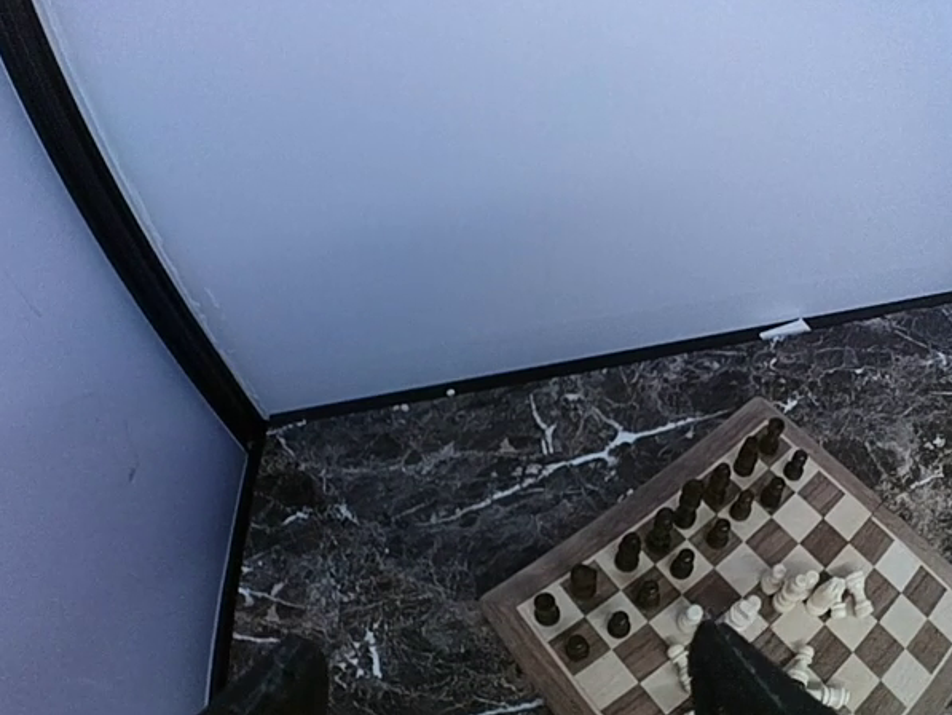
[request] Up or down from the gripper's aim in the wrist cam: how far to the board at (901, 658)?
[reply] Down 20 centimeters.
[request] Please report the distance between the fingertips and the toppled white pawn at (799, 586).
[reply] 32 centimeters.
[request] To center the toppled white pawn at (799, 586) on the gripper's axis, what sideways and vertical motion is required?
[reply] Right 20 centimeters / down 17 centimeters.
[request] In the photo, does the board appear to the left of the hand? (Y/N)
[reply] N.
